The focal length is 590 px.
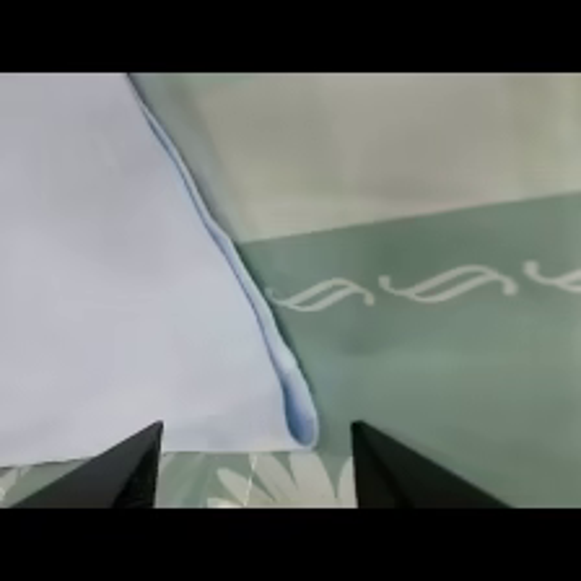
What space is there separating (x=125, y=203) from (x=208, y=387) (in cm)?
7.1

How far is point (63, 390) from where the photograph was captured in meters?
0.25

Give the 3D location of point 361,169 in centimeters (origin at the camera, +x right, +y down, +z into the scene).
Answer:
(2.8, -3.9, 15.2)

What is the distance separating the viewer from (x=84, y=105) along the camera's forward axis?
17.6 centimetres

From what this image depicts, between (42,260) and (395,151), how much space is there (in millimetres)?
135

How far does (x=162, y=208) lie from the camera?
184 mm

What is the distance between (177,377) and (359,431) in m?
0.07

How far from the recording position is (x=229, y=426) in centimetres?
22.1

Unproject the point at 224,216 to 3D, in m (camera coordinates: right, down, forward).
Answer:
(-0.008, -0.032, 0.176)

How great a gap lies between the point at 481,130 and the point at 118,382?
16.1 cm

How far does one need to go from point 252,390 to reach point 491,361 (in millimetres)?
79

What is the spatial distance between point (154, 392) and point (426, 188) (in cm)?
13.0

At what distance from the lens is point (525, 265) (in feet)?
0.48

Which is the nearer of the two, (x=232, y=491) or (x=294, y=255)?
(x=294, y=255)

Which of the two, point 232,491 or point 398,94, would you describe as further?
point 232,491

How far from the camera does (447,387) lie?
17.3cm

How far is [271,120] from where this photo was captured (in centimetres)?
15.5

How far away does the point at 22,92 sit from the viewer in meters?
0.18

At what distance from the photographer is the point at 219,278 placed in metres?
0.19

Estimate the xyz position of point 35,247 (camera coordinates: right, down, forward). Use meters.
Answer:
(-0.079, -0.027, 0.217)
